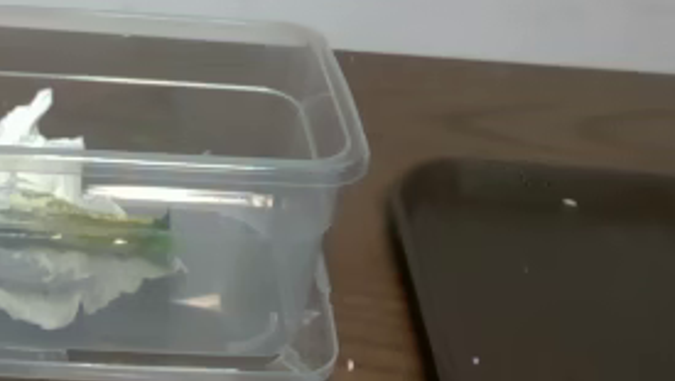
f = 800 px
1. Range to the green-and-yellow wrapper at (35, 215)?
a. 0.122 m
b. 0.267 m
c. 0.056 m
b.
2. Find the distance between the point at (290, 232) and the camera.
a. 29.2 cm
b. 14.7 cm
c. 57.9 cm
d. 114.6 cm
a.
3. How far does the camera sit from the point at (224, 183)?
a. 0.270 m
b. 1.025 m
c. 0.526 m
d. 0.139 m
a.
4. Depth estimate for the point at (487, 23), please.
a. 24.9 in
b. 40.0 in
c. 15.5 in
a.
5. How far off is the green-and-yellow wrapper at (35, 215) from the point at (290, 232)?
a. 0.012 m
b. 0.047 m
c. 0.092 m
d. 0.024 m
c.
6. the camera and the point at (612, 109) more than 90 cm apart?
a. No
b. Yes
a.
